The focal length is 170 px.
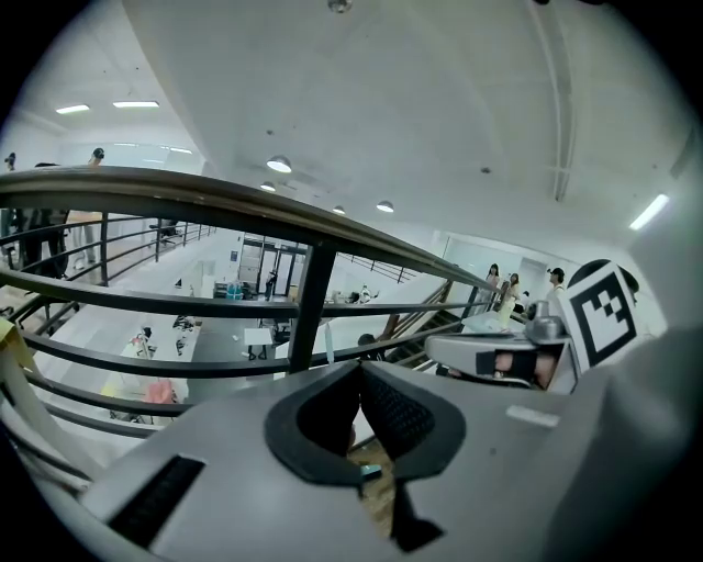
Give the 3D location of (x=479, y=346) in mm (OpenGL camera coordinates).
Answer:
(104, -56, -112)

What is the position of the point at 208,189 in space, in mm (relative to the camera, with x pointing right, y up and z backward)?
(-228, 142, -193)

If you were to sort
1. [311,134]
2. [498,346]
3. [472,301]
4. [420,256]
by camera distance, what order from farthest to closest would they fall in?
[311,134], [472,301], [420,256], [498,346]

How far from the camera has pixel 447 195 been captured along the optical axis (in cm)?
360.9

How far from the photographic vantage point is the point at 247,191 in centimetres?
23.2

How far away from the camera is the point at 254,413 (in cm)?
4.8

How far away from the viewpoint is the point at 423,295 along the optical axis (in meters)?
3.458

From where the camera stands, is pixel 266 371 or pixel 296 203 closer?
pixel 296 203

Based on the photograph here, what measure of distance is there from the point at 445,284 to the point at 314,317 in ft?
14.831

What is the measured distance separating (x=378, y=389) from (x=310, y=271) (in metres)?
0.306

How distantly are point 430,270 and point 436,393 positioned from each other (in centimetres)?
63.6

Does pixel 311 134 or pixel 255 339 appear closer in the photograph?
pixel 311 134

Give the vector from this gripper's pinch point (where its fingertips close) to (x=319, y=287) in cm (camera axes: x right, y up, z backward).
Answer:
(-8.6, 3.4, -27.1)

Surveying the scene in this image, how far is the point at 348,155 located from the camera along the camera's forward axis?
138.43 inches

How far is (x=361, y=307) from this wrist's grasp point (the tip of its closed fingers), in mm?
386

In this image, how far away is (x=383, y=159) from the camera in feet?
11.066

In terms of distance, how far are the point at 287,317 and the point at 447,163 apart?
13.351 ft

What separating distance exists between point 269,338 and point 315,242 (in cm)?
451.9

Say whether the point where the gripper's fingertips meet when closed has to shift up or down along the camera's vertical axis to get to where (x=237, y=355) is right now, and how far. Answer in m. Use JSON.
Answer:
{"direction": "down", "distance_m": 1.987}

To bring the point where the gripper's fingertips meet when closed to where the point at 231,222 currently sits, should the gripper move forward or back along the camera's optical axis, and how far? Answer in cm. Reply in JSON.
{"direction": "forward", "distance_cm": 12.7}

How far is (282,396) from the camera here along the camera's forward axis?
0.061 metres

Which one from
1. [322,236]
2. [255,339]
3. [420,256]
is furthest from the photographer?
[255,339]

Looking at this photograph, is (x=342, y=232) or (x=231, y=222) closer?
(x=231, y=222)

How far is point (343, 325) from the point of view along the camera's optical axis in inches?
98.50

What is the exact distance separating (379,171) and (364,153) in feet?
2.199

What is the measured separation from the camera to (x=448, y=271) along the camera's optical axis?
720 millimetres

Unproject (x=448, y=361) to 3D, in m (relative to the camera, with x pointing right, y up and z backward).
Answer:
(0.088, -0.077, -0.131)
